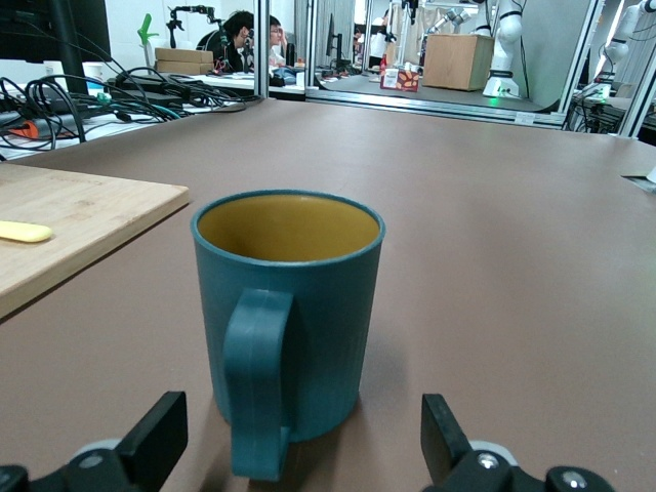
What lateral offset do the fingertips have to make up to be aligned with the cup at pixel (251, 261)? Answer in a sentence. Seen from the wrist camera, the cup at pixel (251, 261) is offset from the fingertips by 1.7 cm to the left.
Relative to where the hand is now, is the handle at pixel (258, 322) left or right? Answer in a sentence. To line up with the handle at pixel (258, 322), the gripper must shift left.
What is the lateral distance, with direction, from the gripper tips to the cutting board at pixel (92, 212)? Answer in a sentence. Lining my fingers up with the cutting board at pixel (92, 212) takes a sideways move of 20.6 cm to the left.
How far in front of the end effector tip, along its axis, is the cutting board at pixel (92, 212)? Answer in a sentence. The cutting board at pixel (92, 212) lies ahead of the gripper tips, along the gripper axis, by 20.0 cm.
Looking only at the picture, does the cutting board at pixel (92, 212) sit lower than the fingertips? No.
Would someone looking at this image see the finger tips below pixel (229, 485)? No.
